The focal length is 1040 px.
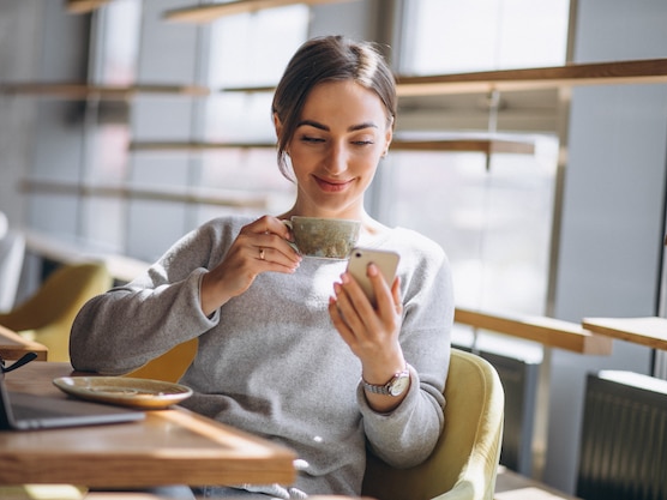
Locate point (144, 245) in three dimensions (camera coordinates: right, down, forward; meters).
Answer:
(-1.12, -0.03, 6.15)

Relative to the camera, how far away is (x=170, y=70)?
5998mm

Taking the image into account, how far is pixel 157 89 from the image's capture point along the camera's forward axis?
195 inches

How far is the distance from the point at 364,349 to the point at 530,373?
151 cm

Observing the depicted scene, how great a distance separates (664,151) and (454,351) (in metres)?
1.27

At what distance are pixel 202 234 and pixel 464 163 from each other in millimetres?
1929

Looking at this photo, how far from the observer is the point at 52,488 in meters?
2.28

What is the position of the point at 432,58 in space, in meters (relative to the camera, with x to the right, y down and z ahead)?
(0.39, -0.76, 4.09)

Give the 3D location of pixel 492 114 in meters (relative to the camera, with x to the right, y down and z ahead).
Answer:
(0.47, -0.40, 3.05)

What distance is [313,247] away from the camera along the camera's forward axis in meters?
1.65

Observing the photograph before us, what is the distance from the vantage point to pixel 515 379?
9.87ft

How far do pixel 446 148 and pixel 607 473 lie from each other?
102 cm

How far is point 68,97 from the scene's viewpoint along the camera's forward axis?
7.45 m

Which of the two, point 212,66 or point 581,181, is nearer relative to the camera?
point 581,181

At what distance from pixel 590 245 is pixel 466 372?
4.56 ft

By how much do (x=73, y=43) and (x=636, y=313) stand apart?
5.55 meters

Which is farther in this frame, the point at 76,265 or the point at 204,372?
the point at 76,265

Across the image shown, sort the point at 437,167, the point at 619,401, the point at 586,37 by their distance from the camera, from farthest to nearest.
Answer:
the point at 437,167 → the point at 586,37 → the point at 619,401

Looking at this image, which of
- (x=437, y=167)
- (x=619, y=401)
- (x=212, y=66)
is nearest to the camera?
(x=619, y=401)

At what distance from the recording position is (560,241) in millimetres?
3188

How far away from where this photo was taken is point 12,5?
7353 mm

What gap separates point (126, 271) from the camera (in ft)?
15.2

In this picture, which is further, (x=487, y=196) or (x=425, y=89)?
(x=487, y=196)
